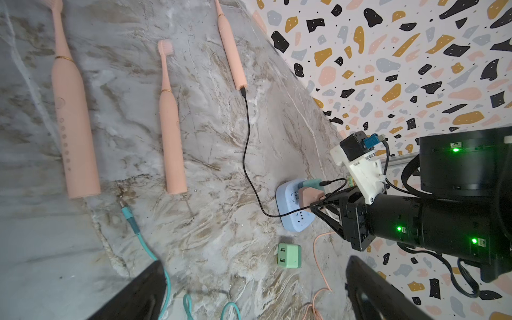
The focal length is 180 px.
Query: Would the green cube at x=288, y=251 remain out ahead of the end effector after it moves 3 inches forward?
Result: yes
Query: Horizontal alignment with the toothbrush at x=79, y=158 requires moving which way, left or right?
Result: left
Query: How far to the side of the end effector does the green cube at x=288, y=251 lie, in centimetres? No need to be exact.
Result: right: 7 centimetres
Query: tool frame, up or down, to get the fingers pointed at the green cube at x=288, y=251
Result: down
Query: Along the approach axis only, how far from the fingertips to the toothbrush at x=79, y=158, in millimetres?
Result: roughly 99 millimetres
